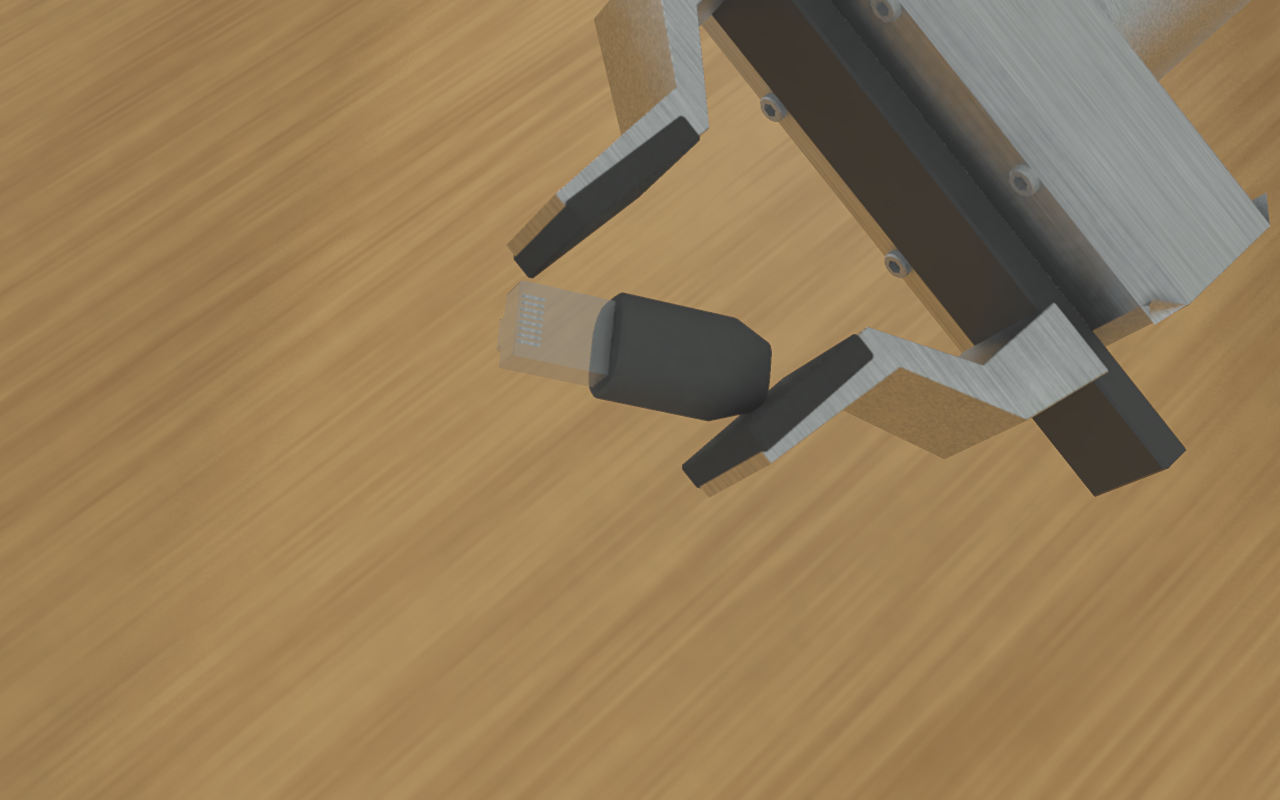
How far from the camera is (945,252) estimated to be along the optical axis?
1.104 feet

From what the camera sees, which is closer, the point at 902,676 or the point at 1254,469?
the point at 902,676

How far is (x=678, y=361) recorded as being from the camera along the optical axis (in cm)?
30.6

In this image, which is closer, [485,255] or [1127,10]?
[1127,10]

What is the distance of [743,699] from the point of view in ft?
1.267

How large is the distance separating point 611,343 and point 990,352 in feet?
0.201

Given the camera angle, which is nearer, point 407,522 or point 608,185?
point 608,185

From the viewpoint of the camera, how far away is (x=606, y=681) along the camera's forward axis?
1.279 feet

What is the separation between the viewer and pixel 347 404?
0.441 meters

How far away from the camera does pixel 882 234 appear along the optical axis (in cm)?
35.6

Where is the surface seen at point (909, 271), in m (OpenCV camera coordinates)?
(0.046, -0.022, 0.356)

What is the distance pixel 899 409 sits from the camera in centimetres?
32.8

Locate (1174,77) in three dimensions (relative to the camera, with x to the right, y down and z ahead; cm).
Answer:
(12.9, -7.8, 50.7)

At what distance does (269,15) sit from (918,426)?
267 millimetres

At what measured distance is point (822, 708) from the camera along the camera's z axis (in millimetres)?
384

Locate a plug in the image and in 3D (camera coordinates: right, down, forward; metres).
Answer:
[636, 351], at (-0.001, -0.007, 0.304)

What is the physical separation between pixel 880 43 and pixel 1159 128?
0.045 metres

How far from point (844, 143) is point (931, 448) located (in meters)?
0.051
